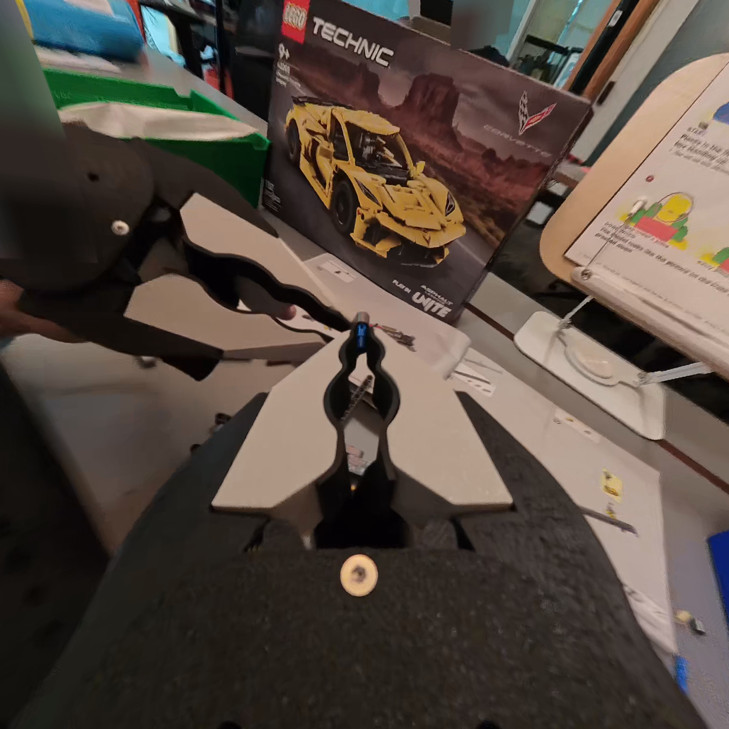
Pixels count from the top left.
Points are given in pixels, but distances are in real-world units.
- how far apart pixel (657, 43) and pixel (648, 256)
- Roughly 360.5cm
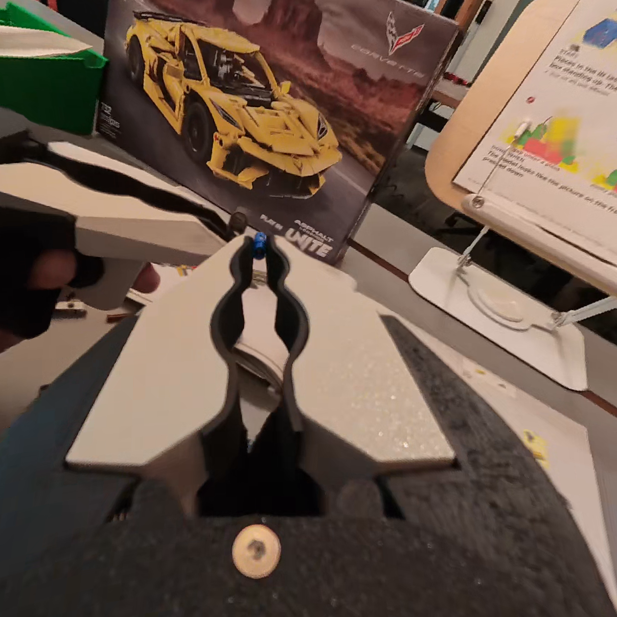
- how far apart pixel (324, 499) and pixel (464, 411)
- Roughly 19.2cm
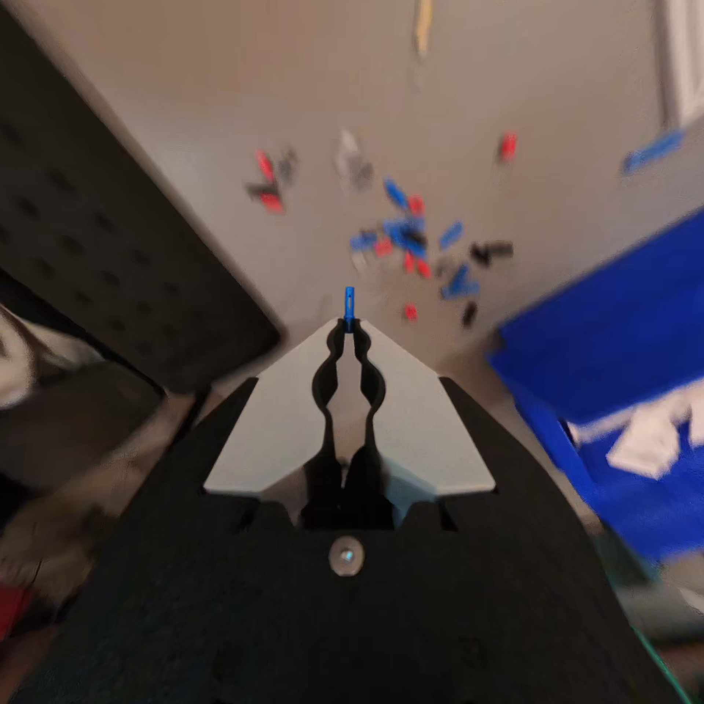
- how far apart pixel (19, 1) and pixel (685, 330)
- Roughly 31.3cm
